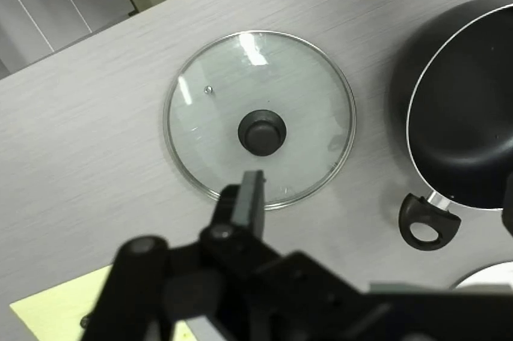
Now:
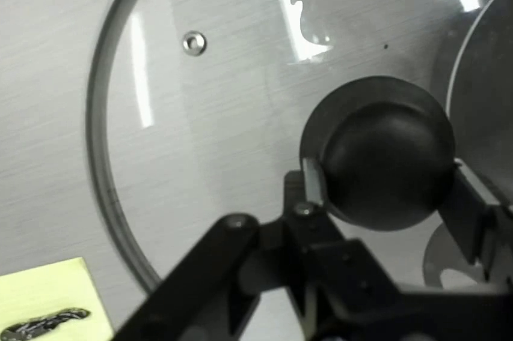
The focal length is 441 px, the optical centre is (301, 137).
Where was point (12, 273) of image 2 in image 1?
[84, 275]
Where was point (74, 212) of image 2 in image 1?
[131, 221]
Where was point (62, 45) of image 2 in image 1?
[108, 99]
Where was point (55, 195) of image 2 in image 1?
[114, 211]
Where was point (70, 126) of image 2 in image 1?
[121, 159]
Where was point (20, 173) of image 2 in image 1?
[82, 199]
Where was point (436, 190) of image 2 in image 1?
moved
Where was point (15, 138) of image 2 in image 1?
[74, 174]
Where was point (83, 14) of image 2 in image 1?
[123, 73]
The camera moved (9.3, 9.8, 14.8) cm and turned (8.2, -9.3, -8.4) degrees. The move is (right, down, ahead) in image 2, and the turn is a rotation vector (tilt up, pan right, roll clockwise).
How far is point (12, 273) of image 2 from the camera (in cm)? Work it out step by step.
Match in image 1: (84, 275)
Lens distortion: small
Without the rotation = (84, 275) rotated by (-8.2, 9.3, 8.4) degrees = (137, 307)
Disparity in x = 137 - 12 = 125 px
Pixels from centre = 137 - 301 = -164 px
Depth = (focal length * move right - pixels from centre * move ahead) / disparity = (441 * 9.3 - (-164) * 14.8) / 125 = (4101.3 - (-2427.2)) / 125 = 6528.5 / 125 = 52.2 cm
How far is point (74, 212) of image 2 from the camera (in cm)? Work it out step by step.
Match in image 1: (131, 221)
Lens distortion: small
Without the rotation = (131, 221) rotated by (-8.2, 9.3, 8.4) degrees = (190, 262)
Disparity in x = 190 - 74 = 116 px
Pixels from centre = 190 - 301 = -111 px
Depth = (focal length * move right - pixels from centre * move ahead) / disparity = (441 * 9.3 - (-111) * 14.8) / 116 = (4101.3 - (-1642.8)) / 116 = 5744.1 / 116 = 49.5 cm
